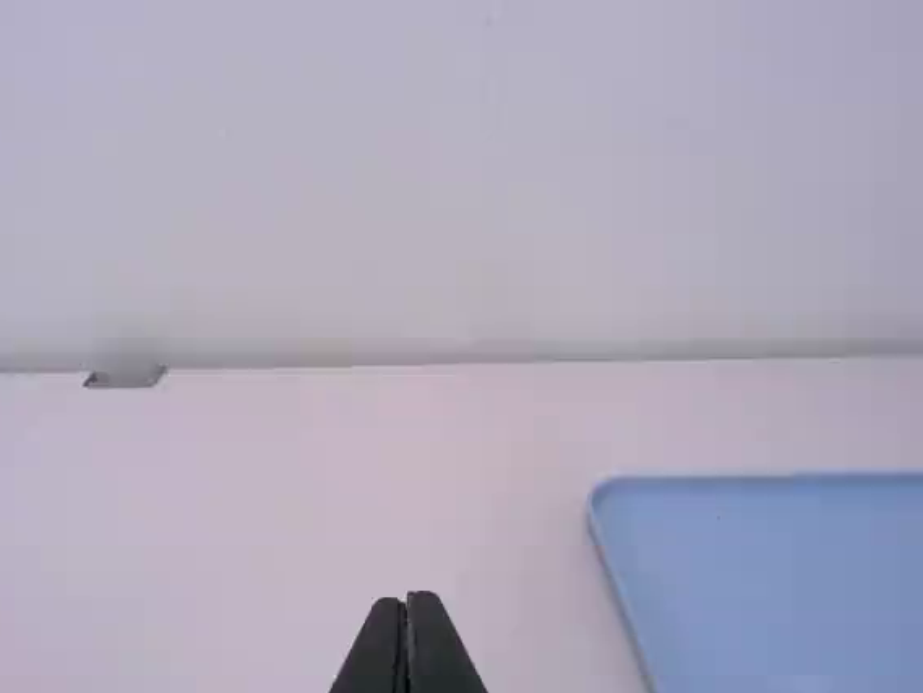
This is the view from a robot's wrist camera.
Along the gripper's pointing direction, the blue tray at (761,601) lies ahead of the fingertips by 190 millimetres.
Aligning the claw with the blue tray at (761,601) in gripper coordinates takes 191 millimetres to the right and 176 millimetres down.
